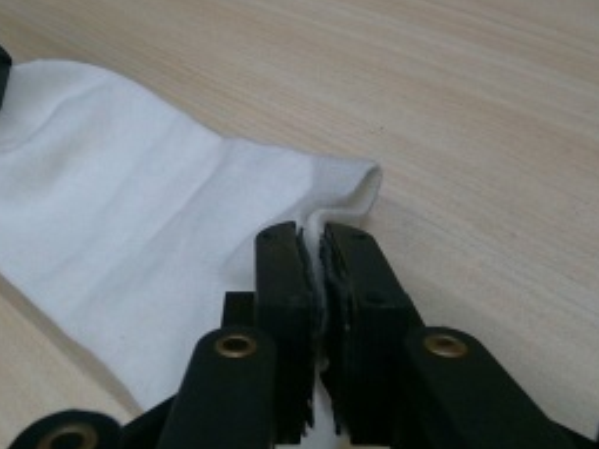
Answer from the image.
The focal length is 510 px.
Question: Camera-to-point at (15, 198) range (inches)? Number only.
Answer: 7.0

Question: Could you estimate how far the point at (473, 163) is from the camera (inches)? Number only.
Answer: 6.4

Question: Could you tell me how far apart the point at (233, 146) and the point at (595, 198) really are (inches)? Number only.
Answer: 4.4

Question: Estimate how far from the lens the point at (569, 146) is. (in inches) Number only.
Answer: 6.3

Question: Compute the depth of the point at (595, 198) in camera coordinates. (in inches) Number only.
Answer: 6.0

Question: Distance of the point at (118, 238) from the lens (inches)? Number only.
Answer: 6.6

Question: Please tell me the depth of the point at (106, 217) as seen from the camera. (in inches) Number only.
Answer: 6.8

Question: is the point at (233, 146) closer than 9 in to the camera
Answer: Yep.

